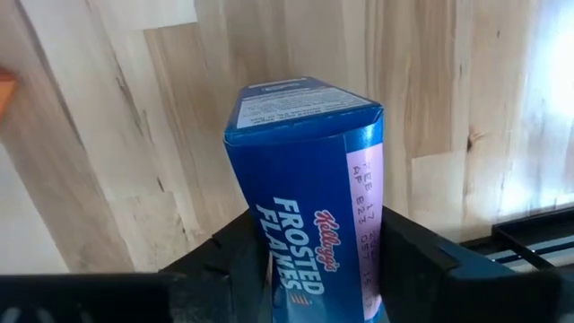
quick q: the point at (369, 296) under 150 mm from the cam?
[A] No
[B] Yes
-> [B]
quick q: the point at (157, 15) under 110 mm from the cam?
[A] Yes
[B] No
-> [B]
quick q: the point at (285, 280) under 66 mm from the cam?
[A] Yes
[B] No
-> [B]
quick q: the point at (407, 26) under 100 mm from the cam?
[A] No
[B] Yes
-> [A]
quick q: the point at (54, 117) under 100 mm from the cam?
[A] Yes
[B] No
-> [B]
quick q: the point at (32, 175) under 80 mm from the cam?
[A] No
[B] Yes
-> [A]
